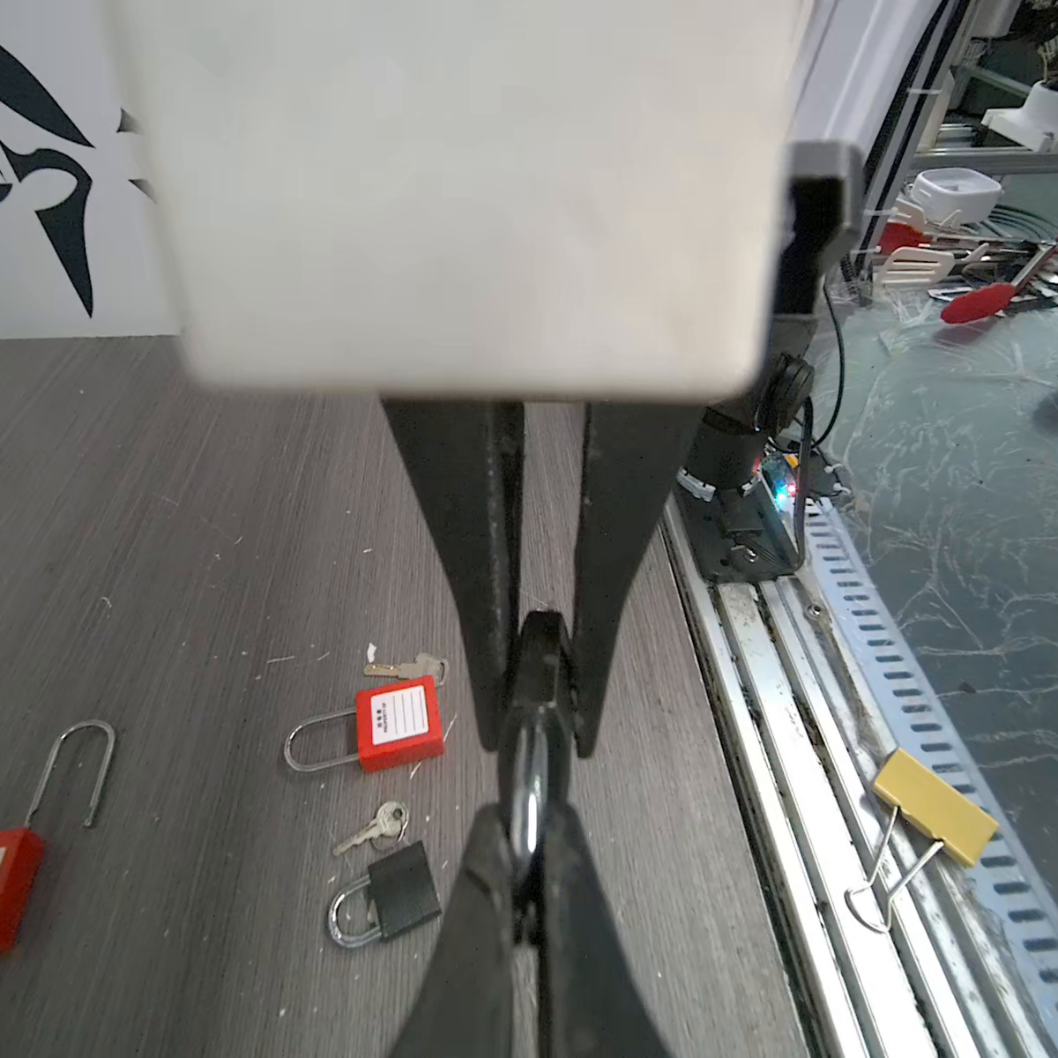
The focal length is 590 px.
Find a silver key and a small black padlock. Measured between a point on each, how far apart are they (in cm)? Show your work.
Silver key: at (386, 824), depth ≈ 31.4 cm
Small black padlock: at (398, 883), depth ≈ 28.6 cm
Difference across the image ≈ 1.8 cm
Depth difference = 31.4 - 28.6 = 2.8 cm
Distance = sqrt(difference across the image^2 + depth difference^2) = sqrt(1.8^2 + 2.8^2) = 3.3 cm
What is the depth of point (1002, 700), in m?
0.36
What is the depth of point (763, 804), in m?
0.32
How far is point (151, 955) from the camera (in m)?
0.28
